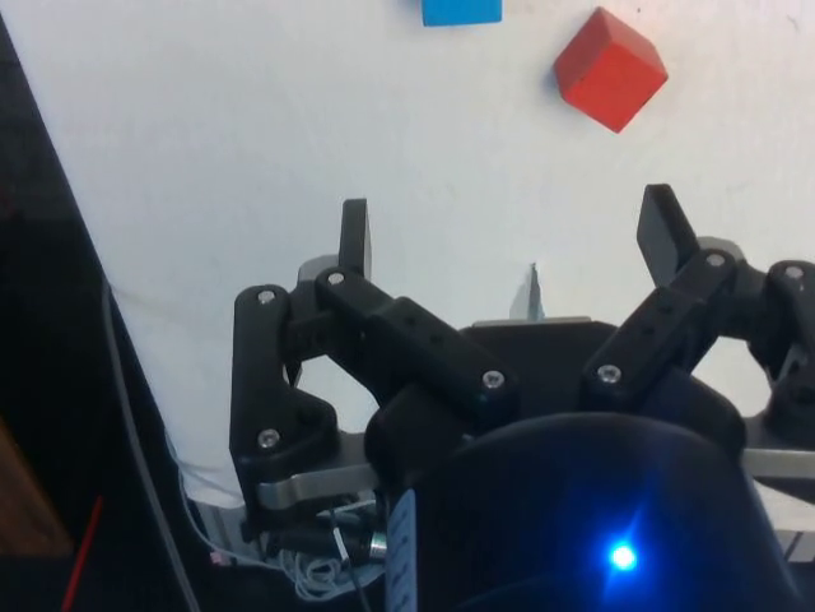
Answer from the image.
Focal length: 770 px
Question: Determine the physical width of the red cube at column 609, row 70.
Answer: Roughly 0.066 m

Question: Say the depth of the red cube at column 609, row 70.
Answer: Roughly 0.497 m

